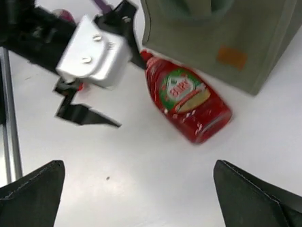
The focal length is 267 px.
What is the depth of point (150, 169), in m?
0.45
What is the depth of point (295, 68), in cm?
44.9
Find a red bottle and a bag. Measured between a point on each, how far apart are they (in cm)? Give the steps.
Red bottle: at (186, 99), depth ≈ 42.5 cm
Bag: at (227, 7), depth ≈ 35.0 cm
Gap across the image ≈ 12.0 cm
Depth gap = 42.5 − 35.0 = 7.5 cm
Straight-line distance = √(gap across the image² + depth gap²) = √(12.0² + 7.5²) = 14.2 cm
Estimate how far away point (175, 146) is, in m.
0.45
